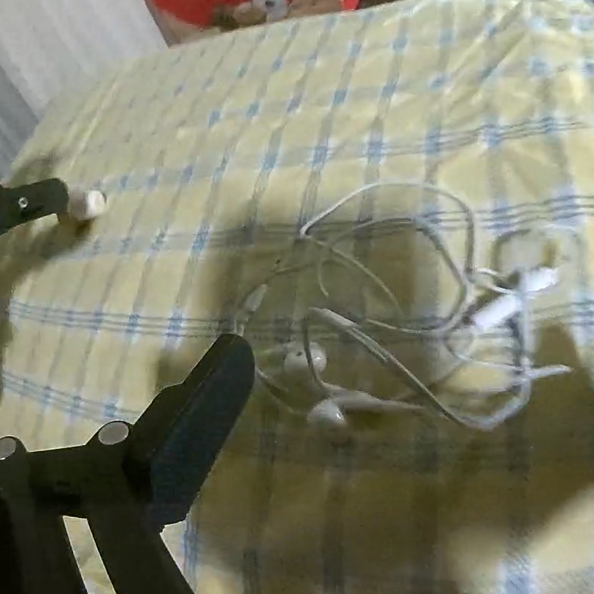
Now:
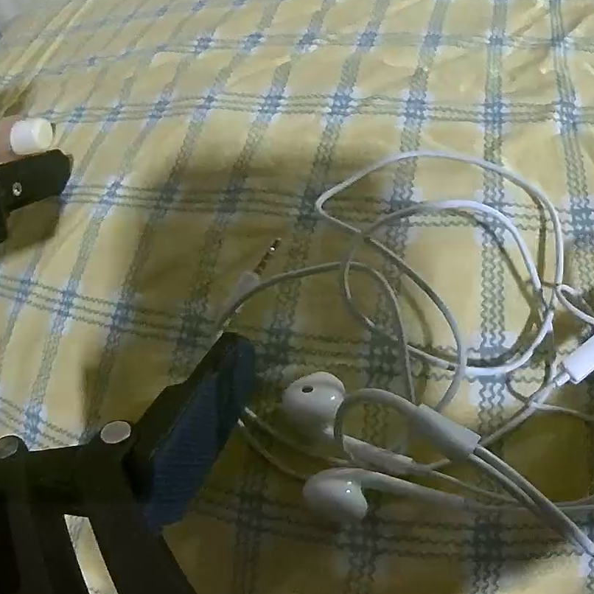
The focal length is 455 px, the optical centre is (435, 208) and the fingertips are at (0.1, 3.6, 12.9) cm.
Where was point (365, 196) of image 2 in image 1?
[339, 220]
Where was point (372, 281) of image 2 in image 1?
[345, 279]
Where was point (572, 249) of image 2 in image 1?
[494, 239]
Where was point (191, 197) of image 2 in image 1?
[218, 236]
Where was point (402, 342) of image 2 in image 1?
[366, 319]
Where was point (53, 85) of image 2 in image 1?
[97, 161]
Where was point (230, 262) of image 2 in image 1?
[248, 279]
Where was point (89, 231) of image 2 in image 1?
[145, 270]
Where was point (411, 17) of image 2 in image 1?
[373, 72]
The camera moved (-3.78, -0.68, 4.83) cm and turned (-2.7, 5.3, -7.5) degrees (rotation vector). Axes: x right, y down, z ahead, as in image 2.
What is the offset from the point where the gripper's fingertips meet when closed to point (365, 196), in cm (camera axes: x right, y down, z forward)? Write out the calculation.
Match in image 1: (339, 220)
Lens distortion: small
Without the rotation = (339, 220) rotated by (2.7, -5.3, 7.5) degrees = (295, 183)
Shift in x = 295 − 365 = -70 px
Pixels from centre = 295 − 435 = -140 px
Depth = (focal length × move right − pixels from centre × move ahead) / shift = (455 × (-3.78) − (-140) × 4.83) / (-70) = (-1719.9 − (-676.2)) / (-70) = -1043.7 / (-70) = 14.9 cm
Right of the camera = (x − centre x) × depth / focal length = (365 − 435) × 14.9 / 455 = -2.3 cm
Down from the camera = (y − centre y) × depth / focal length = (196 − 208) × 14.9 / 455 = -0.4 cm
Offset = (right, down, depth) − fingertips = (-2.3, -0.4, 14.9) − (0.1, 3.6, 12.9) = (-2.4, -4.0, 2.0) cm
If I closed now, would that point be between the fingertips? no
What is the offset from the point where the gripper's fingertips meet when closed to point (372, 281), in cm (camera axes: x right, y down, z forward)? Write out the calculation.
Match in image 1: (345, 279)
Lens distortion: small
Without the rotation = (345, 279) rotated by (2.7, -5.3, 7.5) degrees = (294, 243)
Shift in x = 294 − 372 = -78 px
Pixels from centre = 294 − 435 = -141 px
Depth = (focal length × move right − pixels from centre × move ahead) / shift = (455 × (-3.78) − (-141) × 4.83) / (-78) = (-1719.9 − (-681.03)) / (-78) = -1038.87 / (-78) = 13.3 cm
Right of the camera = (x − centre x) × depth / focal length = (372 − 435) × 13.3 / 455 = -1.8 cm
Down from the camera = (y − centre y) × depth / focal length = (281 − 208) × 13.3 / 455 = 2.1 cm
Offset = (right, down, depth) − fingertips = (-1.8, 2.1, 13.3) − (0.1, 3.6, 12.9) = (-1.9, -1.5, 0.4) cm
If I closed now, would that point be between the fingertips? maybe
